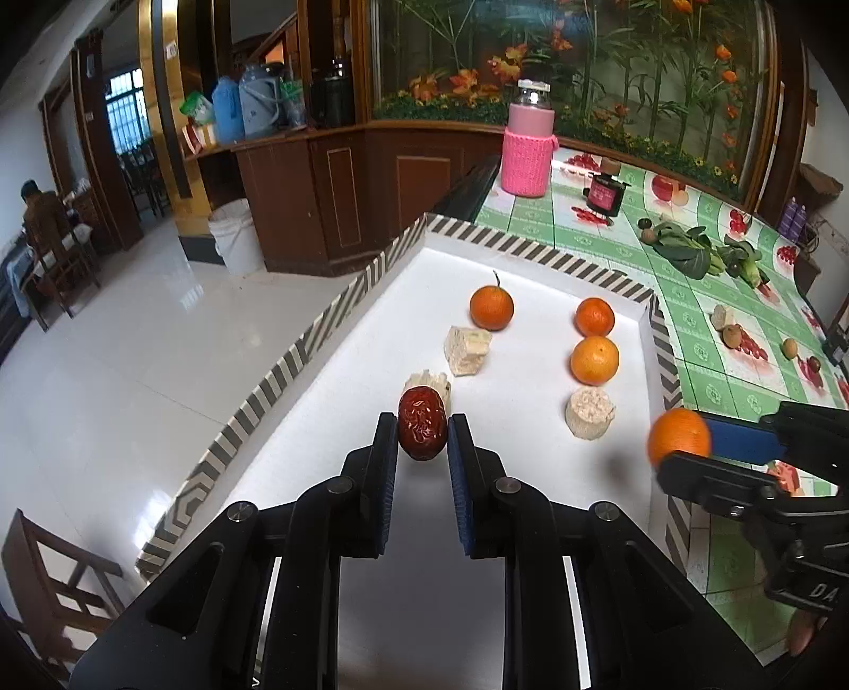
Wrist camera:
Operator: If the dark red date were tagged 'large' and the pink knitted-sleeve jar tagged 'small', would the tags be wrong? Format: JSON
Robot: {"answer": "yes"}
Operator: True or false: the dark red date is not larger than the pink knitted-sleeve jar in real life? Format: JSON
Robot: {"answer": "true"}
Operator: In a re-render with exponential distance fog, which would show stronger contrast, the beige chunk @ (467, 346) or the pink knitted-sleeve jar? Format: JSON
Robot: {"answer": "the beige chunk"}
